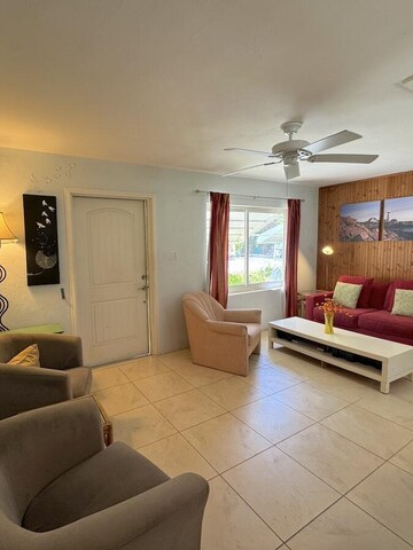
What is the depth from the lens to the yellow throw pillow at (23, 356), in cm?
208.4
